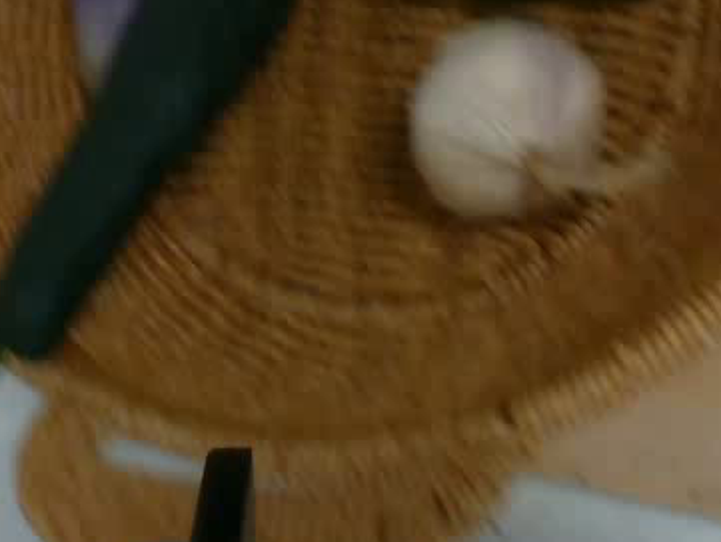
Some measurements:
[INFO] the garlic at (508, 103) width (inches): 1.8
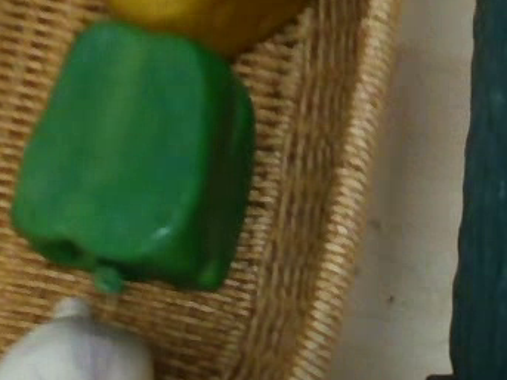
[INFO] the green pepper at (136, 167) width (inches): 2.8
